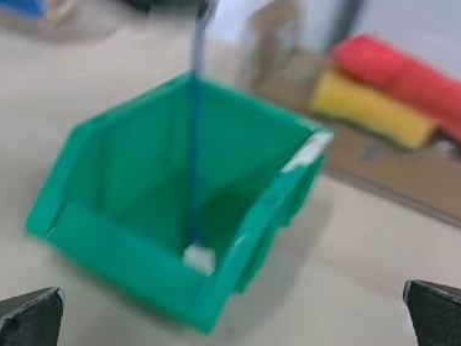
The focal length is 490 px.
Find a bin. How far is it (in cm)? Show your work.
Pixel: (110, 248)
Endpoints: (72, 132), (274, 235)
Span in pixels = sqrt((274 - 72)**2 + (235 - 132)**2) = 227 px
Actual span ~ 13.0 cm
Distance from the camera = focal length * actual span / span in pixels = 490 * 13.0 / 227 = 28.1 cm
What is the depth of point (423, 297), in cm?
9.4
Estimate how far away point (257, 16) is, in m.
0.449
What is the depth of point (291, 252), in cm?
33.6
